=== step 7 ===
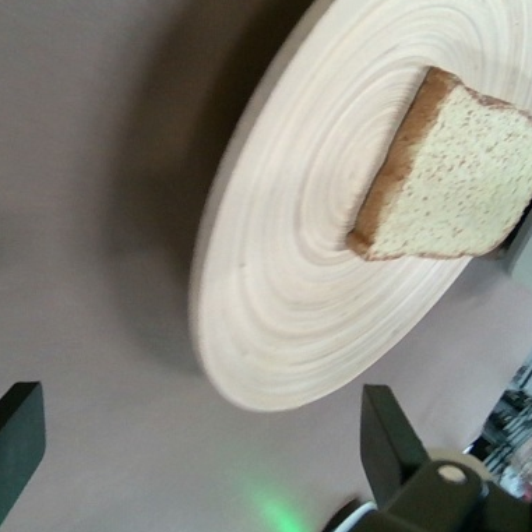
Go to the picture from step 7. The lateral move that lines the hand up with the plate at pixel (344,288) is 3.1 inches to the right.
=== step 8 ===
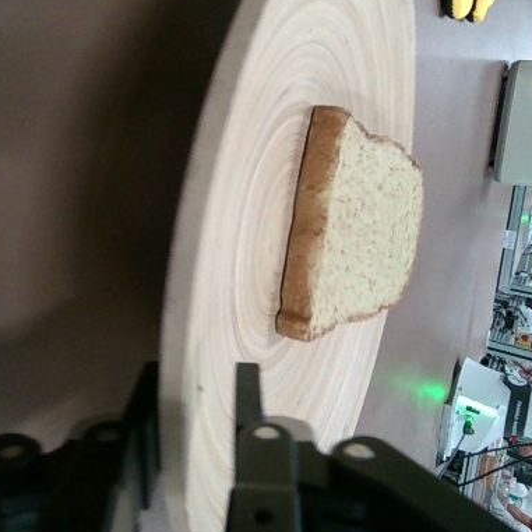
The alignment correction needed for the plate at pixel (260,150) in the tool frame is 0.8 inches to the right and 3.2 inches up.
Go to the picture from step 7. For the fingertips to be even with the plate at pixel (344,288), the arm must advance 7.2 inches.
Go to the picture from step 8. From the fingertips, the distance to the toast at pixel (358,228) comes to 6.1 inches.
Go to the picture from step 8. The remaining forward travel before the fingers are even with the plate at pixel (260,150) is 2.2 inches.
